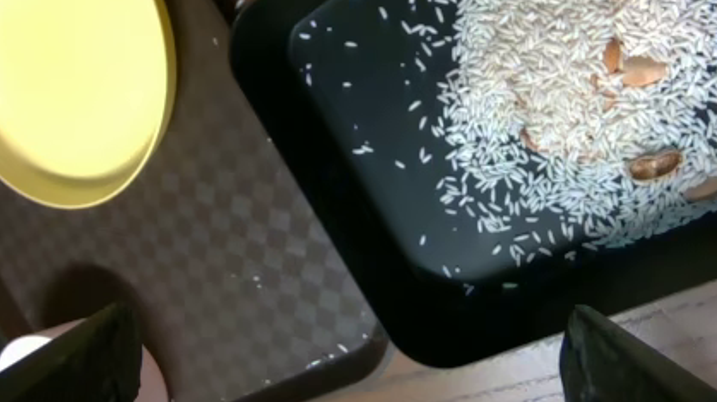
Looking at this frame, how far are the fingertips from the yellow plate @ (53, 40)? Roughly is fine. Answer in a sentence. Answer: I'd put it at 32cm.
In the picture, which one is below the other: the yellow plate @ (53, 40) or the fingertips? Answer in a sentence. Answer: In the picture, the fingertips are below the yellow plate @ (53, 40).
